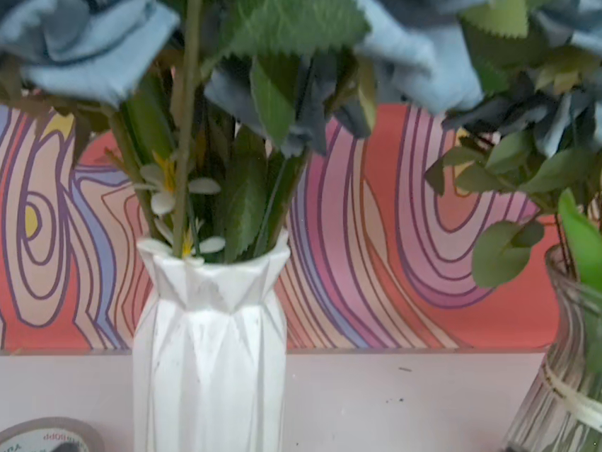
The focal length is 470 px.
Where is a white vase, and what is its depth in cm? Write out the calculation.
Position in the image: (212, 324)
Edge pixels: (135, 430), (280, 435)
Span in pixels = √((280 - 135)² + (435 - 430)²) = 145 px
Actual span ≈ 6.6 cm
Depth = focal length · actual span / span in pixels = 470 · 6.6 / 145 = 21.4 cm
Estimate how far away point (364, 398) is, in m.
0.487
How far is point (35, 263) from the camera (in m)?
0.513
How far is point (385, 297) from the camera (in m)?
0.583
